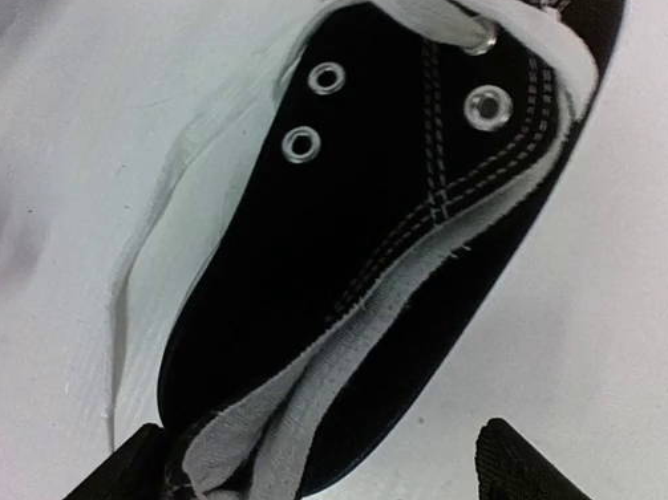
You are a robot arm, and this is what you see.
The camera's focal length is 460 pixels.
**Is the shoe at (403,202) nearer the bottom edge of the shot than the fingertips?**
No

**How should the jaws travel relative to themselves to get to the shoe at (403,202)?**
Right: 14 millimeters, up: 49 millimeters and forward: 23 millimeters

